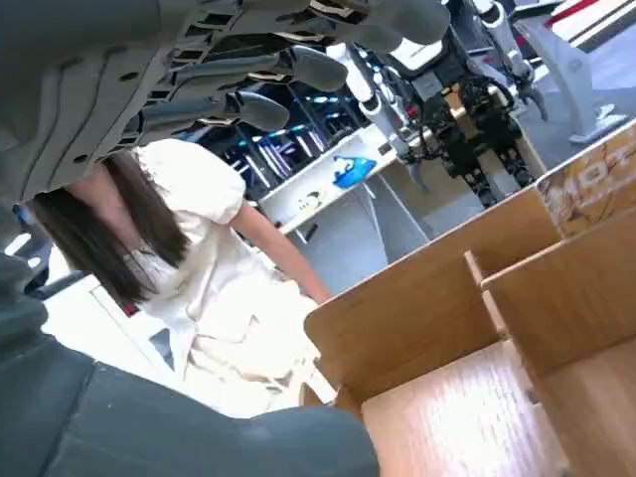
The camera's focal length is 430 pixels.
Work out how far pixel <319, 380> is from the camera's viewpoint.
A) 122 millimetres
B) 226 millimetres
B
Check: pixel <589, 298> nearer than 200 millimetres to camera?
A) No
B) Yes
B
Could you check which is nearer to the camera, pixel <515, 233> or pixel <341, 314>?
A) pixel <341, 314>
B) pixel <515, 233>
B
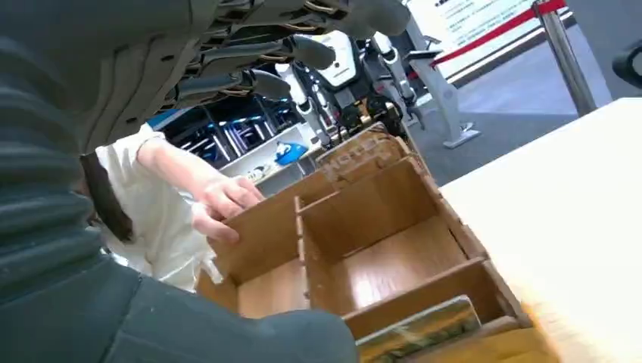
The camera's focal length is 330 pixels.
Work out how far pixel <356, 218> is from the camera's viewpoint.
A) 401 millimetres
B) 97 millimetres
C) 250 millimetres
D) 156 millimetres
C
Check: pixel <280, 154> nearer than 1000 millimetres to camera?
A) Yes
B) No
B
Could you check which is nearer to the camera, pixel <546, 348> or pixel <318, 185>?
A) pixel <318, 185>
B) pixel <546, 348>
B
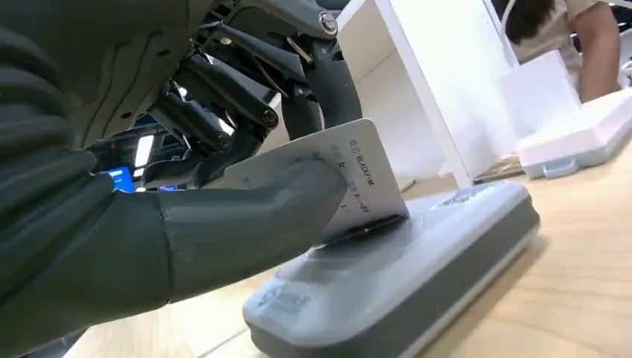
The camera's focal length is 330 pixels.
Work out how far pixel <562, 29> is from the camera's viewpoint.
A) 734 millimetres
B) 3538 millimetres
C) 1612 millimetres
D) 335 millimetres
A
Check: pixel <574, 39> nearer than 410 millimetres to camera?
A) Yes
B) No
B
Could you check which is nearer to the camera, pixel <560, 32> or pixel <513, 169>?
A) pixel <560, 32>
B) pixel <513, 169>
B
